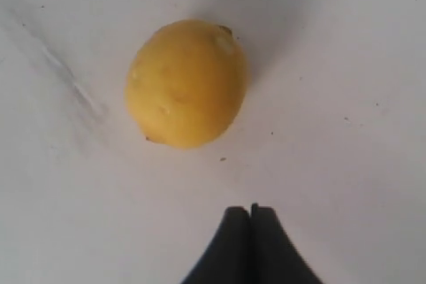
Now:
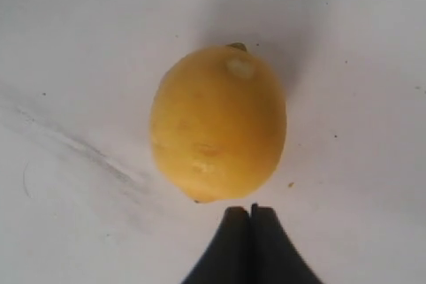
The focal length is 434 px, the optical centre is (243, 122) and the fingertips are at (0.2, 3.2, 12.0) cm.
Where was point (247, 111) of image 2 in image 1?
[219, 79]
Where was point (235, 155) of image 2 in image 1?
[197, 108]
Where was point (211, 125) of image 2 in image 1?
[188, 78]
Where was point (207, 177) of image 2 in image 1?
[167, 119]
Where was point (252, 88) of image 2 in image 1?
[229, 63]
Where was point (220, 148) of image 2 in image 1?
[188, 98]
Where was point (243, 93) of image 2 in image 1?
[221, 64]
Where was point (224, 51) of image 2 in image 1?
[215, 28]
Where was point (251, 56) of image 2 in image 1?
[233, 41]
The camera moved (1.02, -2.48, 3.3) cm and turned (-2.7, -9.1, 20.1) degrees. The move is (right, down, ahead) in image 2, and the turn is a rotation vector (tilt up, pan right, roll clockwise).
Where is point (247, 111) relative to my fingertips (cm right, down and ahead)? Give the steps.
Match in image 1: (219, 79)
Lens distortion: small
With the camera's turn undone = (219, 79) rotated by (2.7, 9.1, -20.1) degrees = (270, 57)
Parallax in y = 57 − 111 = -54 px
Pixels from centre = 57 − 122 = -65 px
Depth = (focal length × move down − pixels from centre × move ahead) / parallax = (434 × (-2.48) − (-65) × 3.3) / (-54) = (-1076.32 − (-214.5)) / (-54) = -861.82 / (-54) = 16.0 cm
Right of the camera = (x − centre x) × depth / focal length = (247 − 243) × 16.0 / 434 = 0.1 cm
Down from the camera = (y − centre y) × depth / focal length = (111 − 122) × 16.0 / 434 = -0.4 cm
Offset = (right, down, depth) − fingertips = (0.1, -0.4, 16.0) − (0.2, 3.2, 12.0) = (-0.1, -3.6, 4.0) cm
Between the fingers? no
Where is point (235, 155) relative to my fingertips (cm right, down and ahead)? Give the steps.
Match in image 1: (197, 108)
Lens distortion: small
With the camera's turn undone = (197, 108) rotated by (2.7, 9.1, -20.1) degrees = (259, 93)
Parallax in y = 93 − 155 = -62 px
Pixels from centre = 93 − 122 = -29 px
Depth = (focal length × move down − pixels from centre × move ahead) / parallax = (434 × (-2.48) − (-29) × 3.3) / (-62) = (-1076.32 − (-95.7)) / (-62) = -980.62 / (-62) = 15.8 cm
Right of the camera = (x − centre x) × depth / focal length = (235 − 243) × 15.8 / 434 = -0.3 cm
Down from the camera = (y − centre y) × depth / focal length = (155 − 122) × 15.8 / 434 = 1.2 cm
Offset = (right, down, depth) − fingertips = (-0.3, 1.2, 15.8) − (0.2, 3.2, 12.0) = (-0.5, -2.0, 3.8) cm
Between the fingers? no
